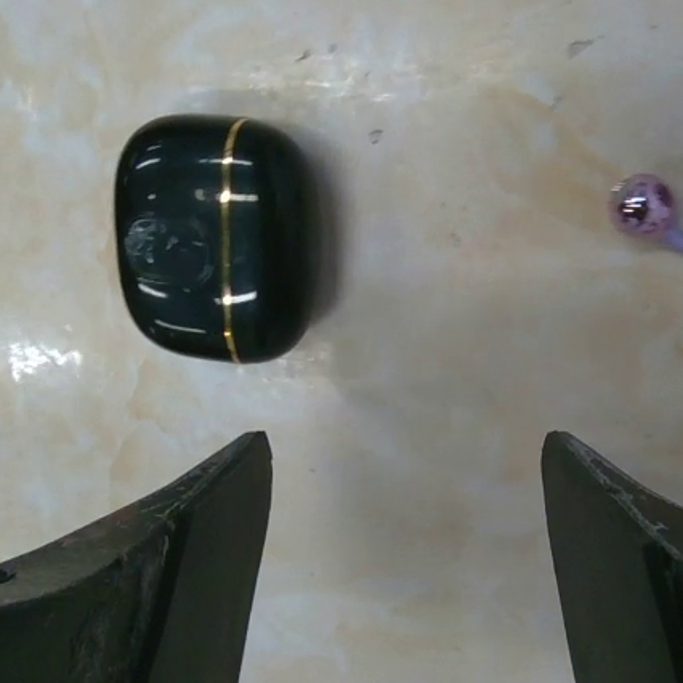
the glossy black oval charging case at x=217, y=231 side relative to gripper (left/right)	left
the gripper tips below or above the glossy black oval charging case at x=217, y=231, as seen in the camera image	below
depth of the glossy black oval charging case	143 mm
